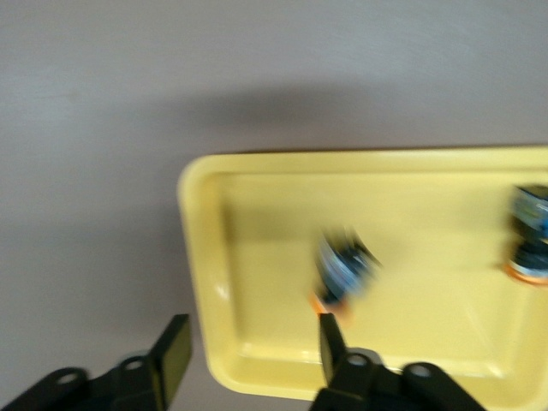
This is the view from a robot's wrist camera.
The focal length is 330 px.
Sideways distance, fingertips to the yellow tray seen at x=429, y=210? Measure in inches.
right by 5.7 in
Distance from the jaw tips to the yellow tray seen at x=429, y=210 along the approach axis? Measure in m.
0.126 m
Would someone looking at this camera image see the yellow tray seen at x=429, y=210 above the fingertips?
yes
